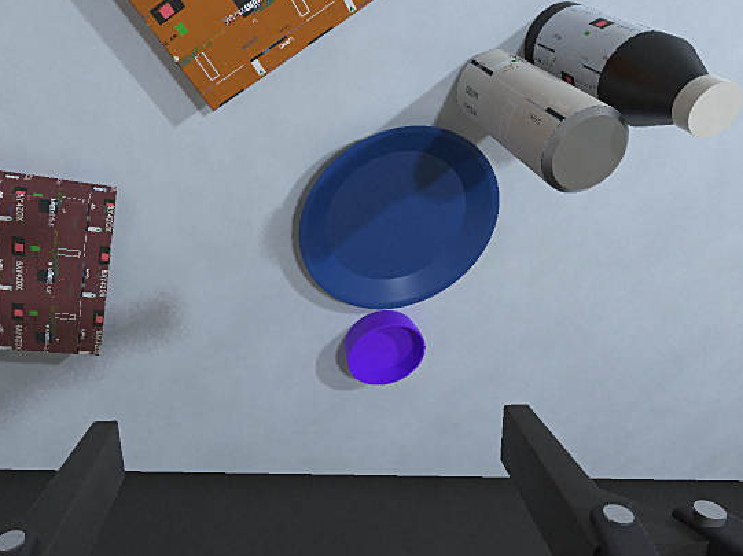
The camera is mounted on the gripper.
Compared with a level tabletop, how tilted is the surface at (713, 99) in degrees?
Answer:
Roughly 0 degrees.
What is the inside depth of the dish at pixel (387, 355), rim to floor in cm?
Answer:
Roughly 1.8 cm.
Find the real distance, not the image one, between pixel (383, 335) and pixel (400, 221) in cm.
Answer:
Roughly 12.0 cm.
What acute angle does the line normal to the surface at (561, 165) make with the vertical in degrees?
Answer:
Roughly 0 degrees.
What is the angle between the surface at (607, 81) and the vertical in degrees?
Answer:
Roughly 0 degrees.
